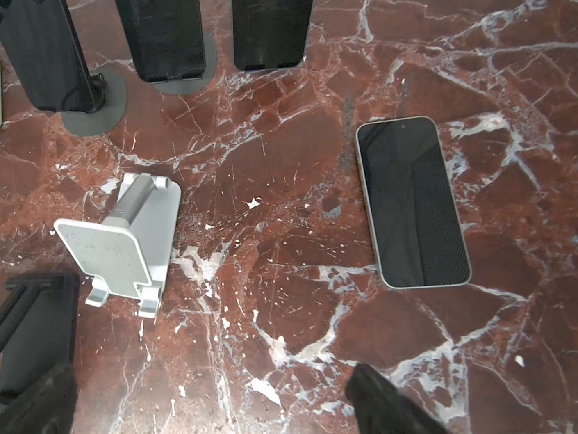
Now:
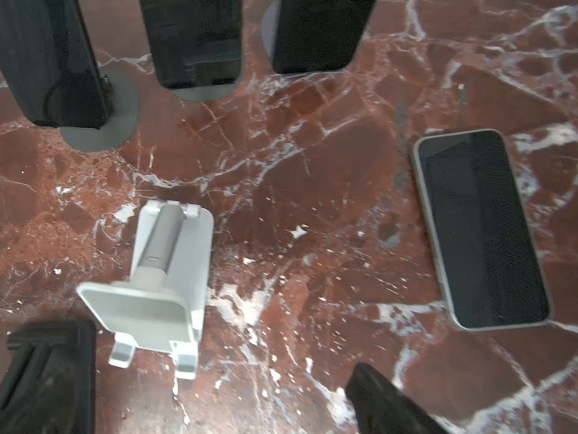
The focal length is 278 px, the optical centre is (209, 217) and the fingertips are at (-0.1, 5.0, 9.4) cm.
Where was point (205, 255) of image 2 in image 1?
[172, 221]
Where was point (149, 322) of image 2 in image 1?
[111, 258]
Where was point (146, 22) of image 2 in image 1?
[123, 25]
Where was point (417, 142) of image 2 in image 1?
[358, 128]
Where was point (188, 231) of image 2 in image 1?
[157, 199]
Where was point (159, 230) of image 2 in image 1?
[129, 193]
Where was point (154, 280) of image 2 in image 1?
[117, 224]
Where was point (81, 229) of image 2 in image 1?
[73, 199]
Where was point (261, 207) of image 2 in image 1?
[223, 182]
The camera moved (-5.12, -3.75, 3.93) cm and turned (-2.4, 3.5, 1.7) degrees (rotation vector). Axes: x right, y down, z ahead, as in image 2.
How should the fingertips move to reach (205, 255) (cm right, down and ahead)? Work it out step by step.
Same point in image 1: (172, 221)
Lens distortion: small
Corrected for the turn = (172, 221) rotated by (2.4, -3.5, -1.7) degrees = (155, 211)
Shift in x = 155 - 205 = -50 px
Pixels from centre = 155 - 209 = -54 px
Depth = (focal length × move right - pixels from centre × move ahead) / shift = (278 × (-5.12) - (-54) × 3.93) / (-50) = (-1423.36 - (-212.22)) / (-50) = -1211.14 / (-50) = 24.2 cm
Right of the camera ≈ -0.3 cm
Down from the camera ≈ 3.1 cm
Offset = (right, down, depth) - fingertips = (-0.3, 3.1, 24.2) - (-0.1, 5.0, 9.4) = (-0.2, -1.9, 14.8) cm
If I closed now, would that point be between the fingertips? no
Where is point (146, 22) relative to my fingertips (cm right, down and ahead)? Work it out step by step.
Same point in image 1: (123, 25)
Lens distortion: small
Corrected for the turn = (123, 25) rotated by (2.4, -3.5, -1.7) degrees = (95, 6)
Shift in x = 95 - 146 = -51 px
Pixels from centre = 95 - 209 = -114 px
Depth = (focal length × move right - pixels from centre × move ahead) / shift = (278 × (-5.12) - (-114) × 3.93) / (-51) = (-1423.36 - (-448.02)) / (-51) = -975.34 / (-51) = 19.1 cm
Right of the camera ≈ -4.3 cm
Down from the camera ≈ -12.6 cm
Offset = (right, down, depth) - fingertips = (-4.3, -12.6, 19.1) - (-0.1, 5.0, 9.4) = (-4.2, -17.6, 9.7) cm
If I closed now, would that point be between the fingertips? no
